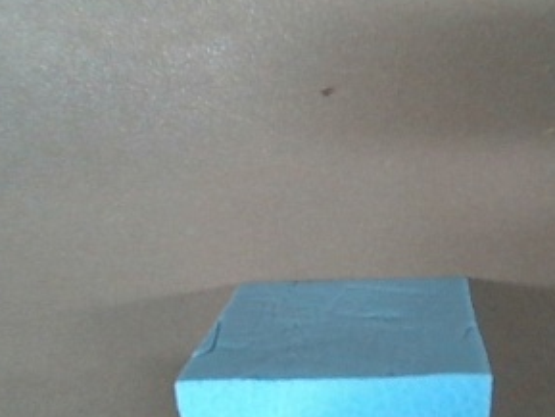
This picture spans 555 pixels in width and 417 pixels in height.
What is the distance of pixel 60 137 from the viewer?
192 mm

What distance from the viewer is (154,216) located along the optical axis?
0.629ft

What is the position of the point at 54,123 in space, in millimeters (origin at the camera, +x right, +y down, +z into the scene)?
(-54, -20, 191)

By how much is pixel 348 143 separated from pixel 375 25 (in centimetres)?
2.8

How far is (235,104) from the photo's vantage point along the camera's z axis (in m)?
0.183

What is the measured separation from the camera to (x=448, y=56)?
0.172m

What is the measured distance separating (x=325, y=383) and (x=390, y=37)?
0.086 meters

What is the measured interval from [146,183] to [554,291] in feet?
0.344

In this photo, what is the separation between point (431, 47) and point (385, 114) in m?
0.019

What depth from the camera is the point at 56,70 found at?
18.9 cm

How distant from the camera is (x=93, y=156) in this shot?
191 millimetres

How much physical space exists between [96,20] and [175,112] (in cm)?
2.8

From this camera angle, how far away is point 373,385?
126 millimetres

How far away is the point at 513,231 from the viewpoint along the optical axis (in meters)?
0.177

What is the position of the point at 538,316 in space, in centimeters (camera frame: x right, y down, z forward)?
(6.6, 2.7, 18.0)

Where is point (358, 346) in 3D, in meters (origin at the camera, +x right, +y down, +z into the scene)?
(0.016, 0.027, 0.142)

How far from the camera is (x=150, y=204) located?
0.628ft

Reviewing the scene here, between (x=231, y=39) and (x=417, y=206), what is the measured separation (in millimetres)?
59
